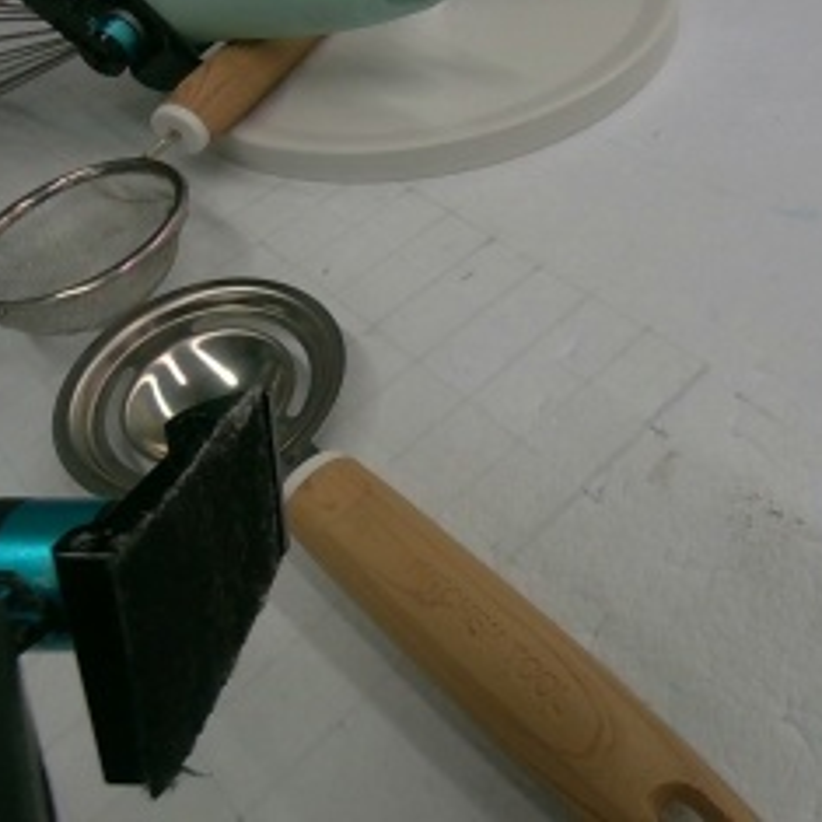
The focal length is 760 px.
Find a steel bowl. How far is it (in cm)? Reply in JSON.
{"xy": [197, 379], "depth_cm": 19.5}
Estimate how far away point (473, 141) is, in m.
0.246
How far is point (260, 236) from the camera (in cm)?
24.5
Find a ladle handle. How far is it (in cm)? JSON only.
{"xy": [480, 666], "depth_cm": 13.5}
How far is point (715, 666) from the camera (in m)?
0.147
